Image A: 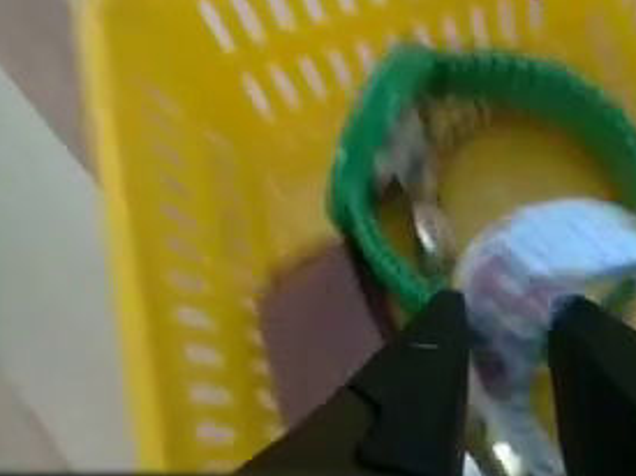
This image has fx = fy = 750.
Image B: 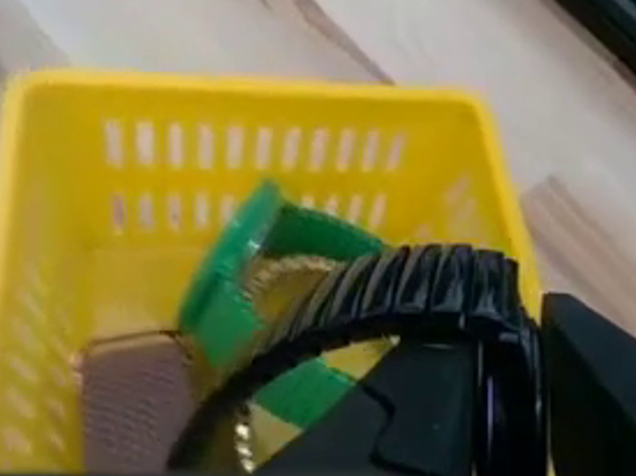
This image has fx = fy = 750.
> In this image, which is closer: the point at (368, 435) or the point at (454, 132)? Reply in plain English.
Looks like the point at (368, 435).
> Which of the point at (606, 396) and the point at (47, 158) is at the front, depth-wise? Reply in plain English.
The point at (606, 396) is nearer.
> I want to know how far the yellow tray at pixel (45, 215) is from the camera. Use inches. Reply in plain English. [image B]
That's 7.0 inches.
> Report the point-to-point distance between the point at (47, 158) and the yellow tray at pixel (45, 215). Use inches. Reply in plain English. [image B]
Approximately 0.5 inches.
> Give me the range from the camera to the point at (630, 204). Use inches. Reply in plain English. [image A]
Roughly 6.1 inches.
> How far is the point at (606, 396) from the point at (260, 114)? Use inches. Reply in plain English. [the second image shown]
Roughly 5.2 inches in a straight line.
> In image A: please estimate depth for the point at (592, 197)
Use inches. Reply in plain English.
About 6.5 inches from the camera.
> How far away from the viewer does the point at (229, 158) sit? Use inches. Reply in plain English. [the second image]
Roughly 7.8 inches from the viewpoint.
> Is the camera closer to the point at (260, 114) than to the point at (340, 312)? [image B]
no
